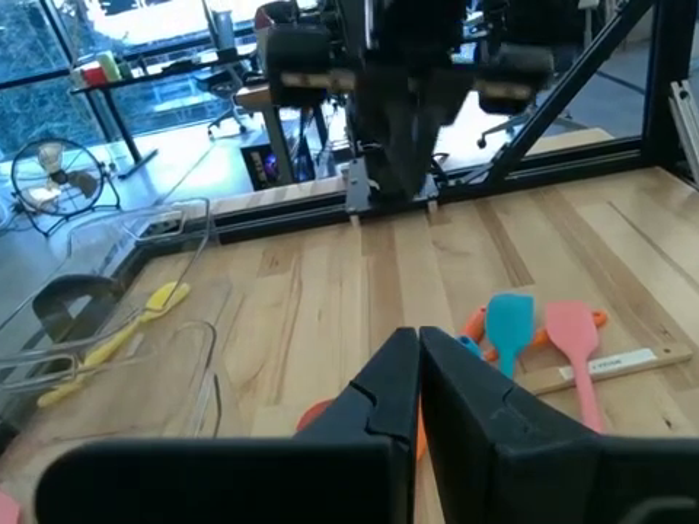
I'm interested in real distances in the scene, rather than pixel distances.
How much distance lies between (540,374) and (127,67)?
4264 mm

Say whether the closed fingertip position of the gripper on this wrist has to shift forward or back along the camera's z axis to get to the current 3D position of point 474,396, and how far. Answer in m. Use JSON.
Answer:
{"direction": "back", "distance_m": 0.039}

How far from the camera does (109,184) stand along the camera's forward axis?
3639mm

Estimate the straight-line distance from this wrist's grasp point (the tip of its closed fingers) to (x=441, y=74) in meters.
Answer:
0.236

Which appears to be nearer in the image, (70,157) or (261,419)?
(261,419)

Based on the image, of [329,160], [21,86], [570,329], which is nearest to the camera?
[570,329]

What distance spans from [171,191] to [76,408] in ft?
10.611

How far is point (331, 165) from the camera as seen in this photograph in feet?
8.828

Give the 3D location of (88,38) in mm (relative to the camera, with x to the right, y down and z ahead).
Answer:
(-2047, -1756, 3807)

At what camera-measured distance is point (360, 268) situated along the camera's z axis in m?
0.550

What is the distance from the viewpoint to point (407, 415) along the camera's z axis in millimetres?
64

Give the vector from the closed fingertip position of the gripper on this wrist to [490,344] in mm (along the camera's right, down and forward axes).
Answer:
(102, 49, 283)

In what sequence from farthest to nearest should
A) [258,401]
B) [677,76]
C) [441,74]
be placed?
[677,76] > [258,401] > [441,74]

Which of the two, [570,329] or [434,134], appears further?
[570,329]

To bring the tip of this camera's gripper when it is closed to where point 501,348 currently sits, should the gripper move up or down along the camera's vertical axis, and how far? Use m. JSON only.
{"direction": "down", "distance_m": 0.047}

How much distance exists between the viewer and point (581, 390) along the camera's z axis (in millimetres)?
322

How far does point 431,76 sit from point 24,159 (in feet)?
13.773

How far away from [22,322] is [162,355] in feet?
0.740

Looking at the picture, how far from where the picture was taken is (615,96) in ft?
10.668

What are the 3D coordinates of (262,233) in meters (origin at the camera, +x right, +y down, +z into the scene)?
(-0.122, -0.040, 0.680)

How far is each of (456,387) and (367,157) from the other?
22.79 inches

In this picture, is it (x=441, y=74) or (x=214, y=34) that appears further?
(x=214, y=34)

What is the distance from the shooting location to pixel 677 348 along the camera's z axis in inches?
13.40

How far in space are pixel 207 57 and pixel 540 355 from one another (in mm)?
3988

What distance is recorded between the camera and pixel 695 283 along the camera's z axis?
1.321 ft

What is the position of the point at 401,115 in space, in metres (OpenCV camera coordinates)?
(0.033, -0.093, 0.299)

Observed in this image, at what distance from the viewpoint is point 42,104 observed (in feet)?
13.338
